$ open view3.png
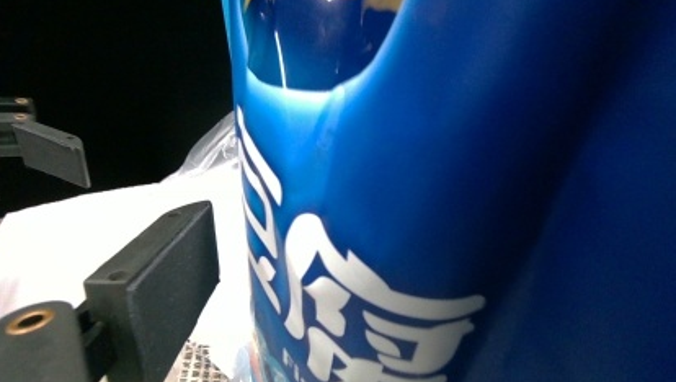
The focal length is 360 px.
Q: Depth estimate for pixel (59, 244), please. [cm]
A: ~26.5 cm
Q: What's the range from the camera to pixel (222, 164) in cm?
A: ~20.0 cm
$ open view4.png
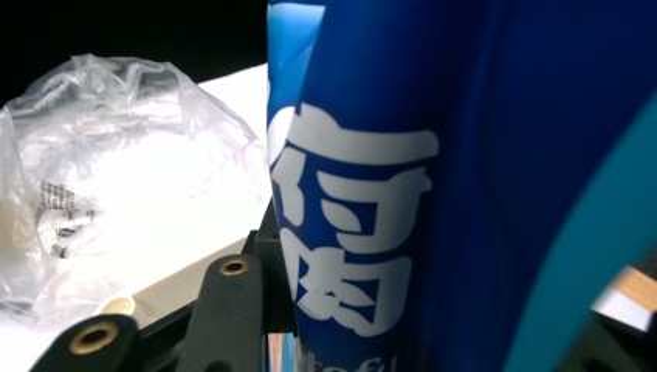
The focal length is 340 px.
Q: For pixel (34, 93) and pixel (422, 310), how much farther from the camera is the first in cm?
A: ~27.3 cm
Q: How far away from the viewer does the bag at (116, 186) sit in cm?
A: ~35.1 cm
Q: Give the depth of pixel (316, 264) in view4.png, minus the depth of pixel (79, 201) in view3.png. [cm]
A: -24.4 cm
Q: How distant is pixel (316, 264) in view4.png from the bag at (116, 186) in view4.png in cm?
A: ~36.4 cm
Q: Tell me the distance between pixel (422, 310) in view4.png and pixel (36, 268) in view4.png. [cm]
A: ~25.8 cm
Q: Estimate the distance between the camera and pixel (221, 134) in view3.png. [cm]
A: ~21.9 cm
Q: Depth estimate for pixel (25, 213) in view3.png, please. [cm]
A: ~28.9 cm
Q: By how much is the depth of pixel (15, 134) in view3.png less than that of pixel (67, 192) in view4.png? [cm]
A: 16.1 cm
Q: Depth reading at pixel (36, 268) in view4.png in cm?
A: ~21.7 cm
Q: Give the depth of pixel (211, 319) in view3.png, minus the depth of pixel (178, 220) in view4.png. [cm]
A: -5.9 cm
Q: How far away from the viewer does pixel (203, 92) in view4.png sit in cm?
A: ~35.0 cm
